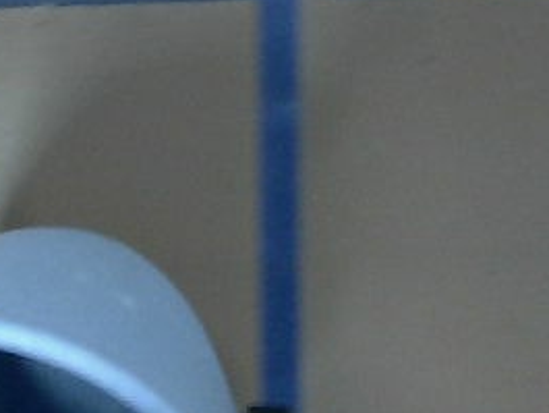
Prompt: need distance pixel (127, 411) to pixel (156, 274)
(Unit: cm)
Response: 3.2 cm

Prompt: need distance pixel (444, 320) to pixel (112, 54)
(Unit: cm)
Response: 10.4 cm

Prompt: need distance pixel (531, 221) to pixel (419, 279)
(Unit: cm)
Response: 3.1 cm

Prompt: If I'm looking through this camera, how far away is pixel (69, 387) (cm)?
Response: 22.4 cm

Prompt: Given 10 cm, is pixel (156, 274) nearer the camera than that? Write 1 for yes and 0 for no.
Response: 0

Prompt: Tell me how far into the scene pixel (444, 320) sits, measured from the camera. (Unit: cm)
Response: 24.4 cm

